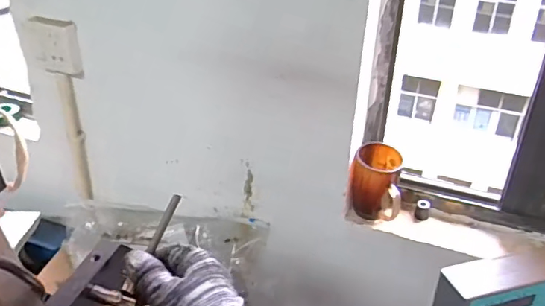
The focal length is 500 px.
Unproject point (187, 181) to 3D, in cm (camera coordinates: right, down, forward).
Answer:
(-16.1, 5.3, 97.3)

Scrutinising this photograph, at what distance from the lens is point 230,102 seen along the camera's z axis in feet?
3.138

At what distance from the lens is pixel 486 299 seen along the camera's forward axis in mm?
633

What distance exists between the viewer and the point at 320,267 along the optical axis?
3.313 feet

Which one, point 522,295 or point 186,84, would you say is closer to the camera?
point 522,295

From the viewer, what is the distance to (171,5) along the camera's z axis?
0.907 m

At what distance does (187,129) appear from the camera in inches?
38.36

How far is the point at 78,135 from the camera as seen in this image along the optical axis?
99.7 cm

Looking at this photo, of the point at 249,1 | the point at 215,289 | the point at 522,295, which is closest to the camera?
the point at 215,289

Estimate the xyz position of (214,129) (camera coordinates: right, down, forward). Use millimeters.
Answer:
(-111, -47, 968)

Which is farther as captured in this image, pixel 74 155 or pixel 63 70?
pixel 74 155

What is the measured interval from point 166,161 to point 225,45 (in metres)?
0.247

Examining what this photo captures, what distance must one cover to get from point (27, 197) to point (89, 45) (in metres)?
0.371

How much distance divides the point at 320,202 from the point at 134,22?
1.594 ft

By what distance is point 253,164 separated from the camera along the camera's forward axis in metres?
0.976

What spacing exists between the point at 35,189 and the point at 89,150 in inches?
6.74

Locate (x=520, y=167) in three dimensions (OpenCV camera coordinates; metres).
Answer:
(0.400, 0.023, 0.777)

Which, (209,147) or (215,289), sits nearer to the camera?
(215,289)

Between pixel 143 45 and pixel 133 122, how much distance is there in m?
0.149

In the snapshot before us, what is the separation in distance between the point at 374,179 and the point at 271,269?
0.368 m

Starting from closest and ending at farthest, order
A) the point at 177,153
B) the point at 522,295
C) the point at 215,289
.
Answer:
the point at 215,289, the point at 522,295, the point at 177,153

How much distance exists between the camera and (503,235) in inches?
32.26

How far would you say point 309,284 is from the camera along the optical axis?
1.023 metres
